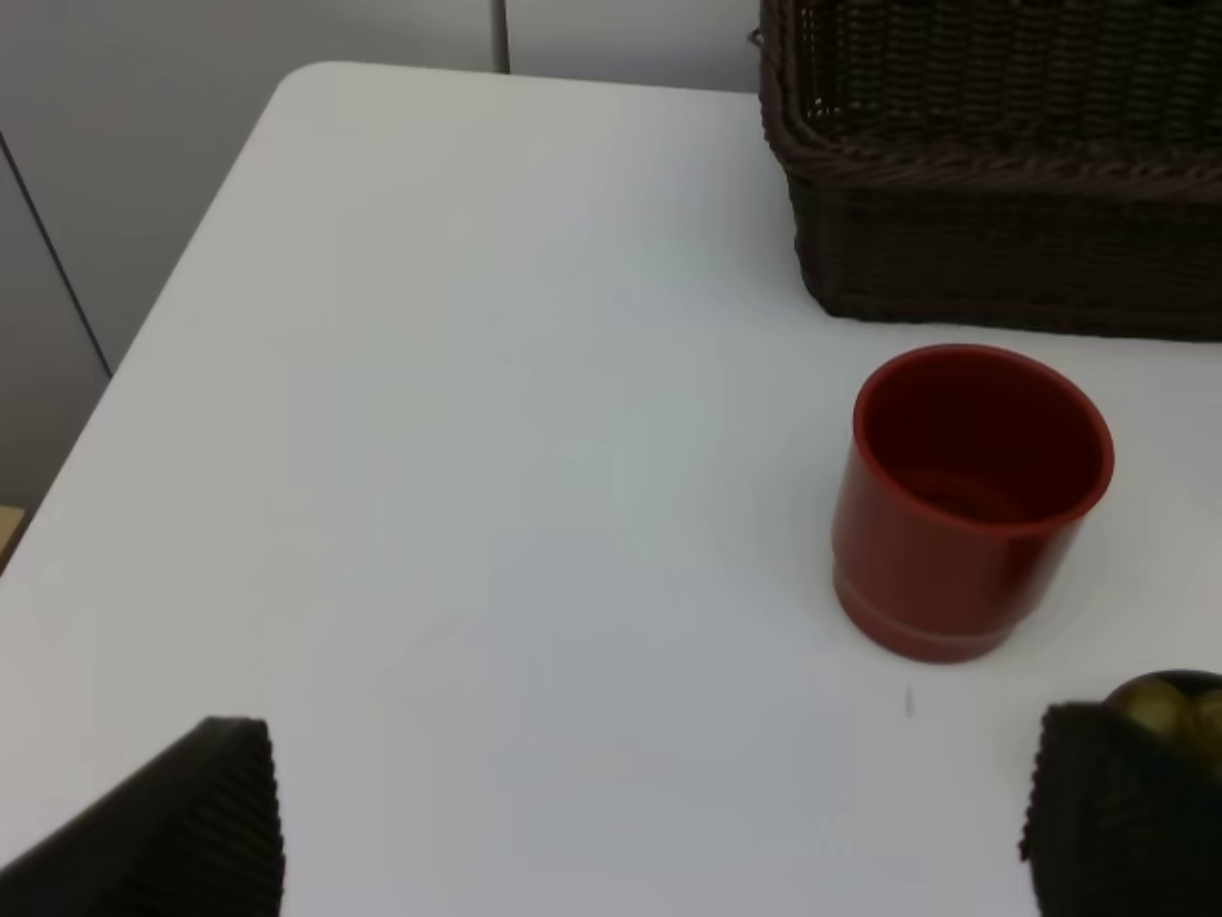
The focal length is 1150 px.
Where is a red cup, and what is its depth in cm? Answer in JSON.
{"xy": [982, 459], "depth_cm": 42.3}
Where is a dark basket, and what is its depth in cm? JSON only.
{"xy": [999, 161], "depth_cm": 43.5}
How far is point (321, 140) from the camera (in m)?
0.592
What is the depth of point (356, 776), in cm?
37.6
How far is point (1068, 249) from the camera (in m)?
0.469
